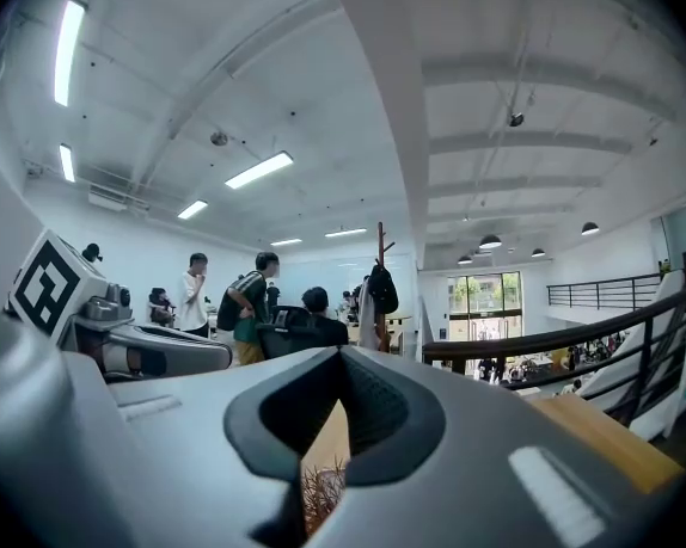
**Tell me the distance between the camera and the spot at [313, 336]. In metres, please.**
1.12 meters.

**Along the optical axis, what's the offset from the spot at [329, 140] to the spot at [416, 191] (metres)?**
-1.00 meters.

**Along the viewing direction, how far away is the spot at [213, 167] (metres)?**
2.87 meters.

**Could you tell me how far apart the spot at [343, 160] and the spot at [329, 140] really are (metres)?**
0.58 meters.

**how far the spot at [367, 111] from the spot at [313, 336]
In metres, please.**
2.87 meters.

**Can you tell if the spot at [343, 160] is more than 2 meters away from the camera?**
Yes.

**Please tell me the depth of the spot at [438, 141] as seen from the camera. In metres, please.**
2.52 meters.

